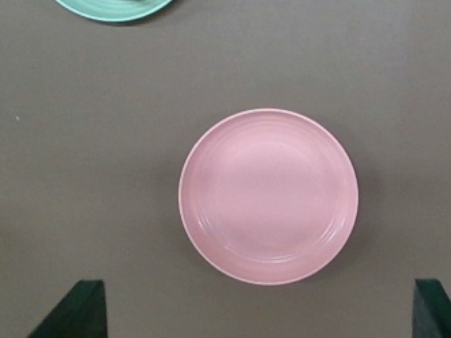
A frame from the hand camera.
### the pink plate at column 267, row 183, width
It measures about 19.7 centimeters.

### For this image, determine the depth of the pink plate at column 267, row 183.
It's 59.2 centimeters away.

